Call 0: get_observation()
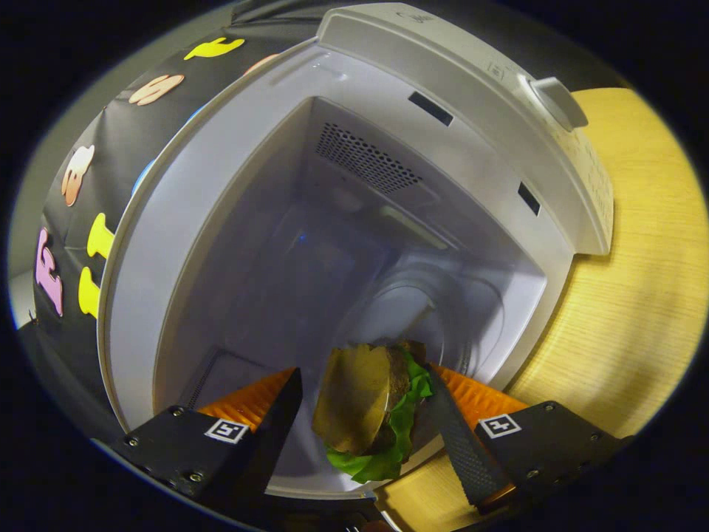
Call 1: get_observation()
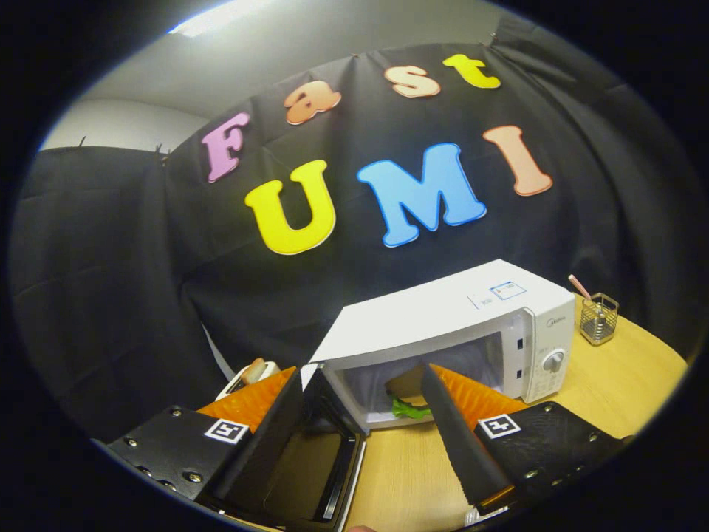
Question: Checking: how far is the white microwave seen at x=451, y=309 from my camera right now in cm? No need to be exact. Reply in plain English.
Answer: It's roughly 34 centimeters from the lens.

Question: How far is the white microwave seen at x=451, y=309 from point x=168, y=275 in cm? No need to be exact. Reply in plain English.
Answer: It's about 102 centimeters.

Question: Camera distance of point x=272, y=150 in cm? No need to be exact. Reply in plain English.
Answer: About 78 centimeters from the camera.

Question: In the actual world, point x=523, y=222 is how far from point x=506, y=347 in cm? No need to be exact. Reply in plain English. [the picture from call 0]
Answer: I'd say 9 centimeters.

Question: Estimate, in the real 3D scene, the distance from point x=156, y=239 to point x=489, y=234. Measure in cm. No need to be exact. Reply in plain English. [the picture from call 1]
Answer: About 125 centimeters.

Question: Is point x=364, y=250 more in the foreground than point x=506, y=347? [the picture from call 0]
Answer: no

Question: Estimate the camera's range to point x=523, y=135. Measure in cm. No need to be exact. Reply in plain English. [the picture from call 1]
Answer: I'd estimate 55 centimeters.

